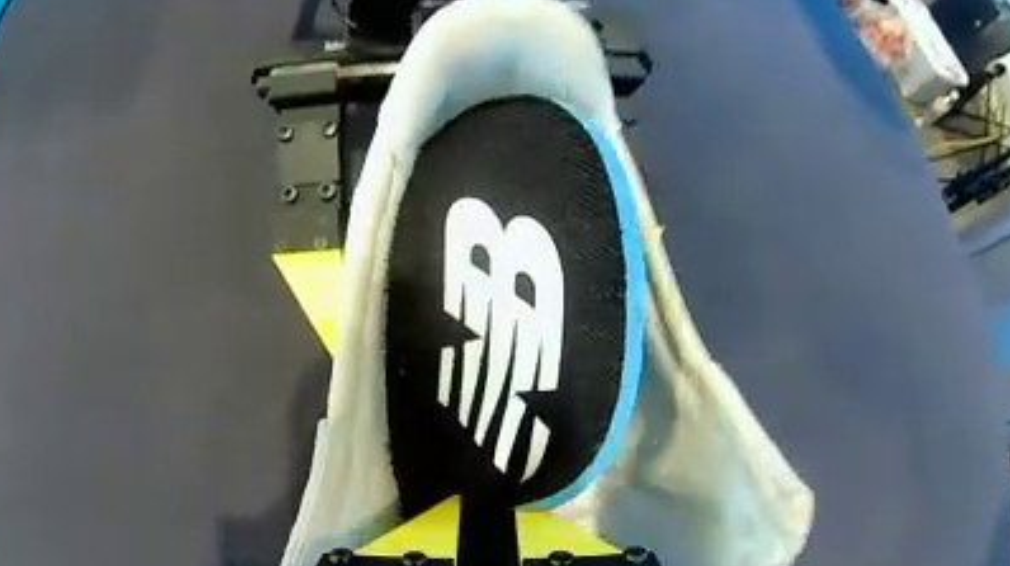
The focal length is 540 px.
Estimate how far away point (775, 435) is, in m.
0.203
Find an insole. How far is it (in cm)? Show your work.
Pixel: (513, 257)
Edges: (505, 100), (523, 503)
Apparent size = √((523 - 505)² + (503 - 100)²) = 403 px
Real size ≈ 8.4 cm
Distance = focal length · real size / apparent size = 540 · 8.4 / 403 = 11.3 cm
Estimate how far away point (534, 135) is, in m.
0.100
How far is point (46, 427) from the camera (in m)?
0.156
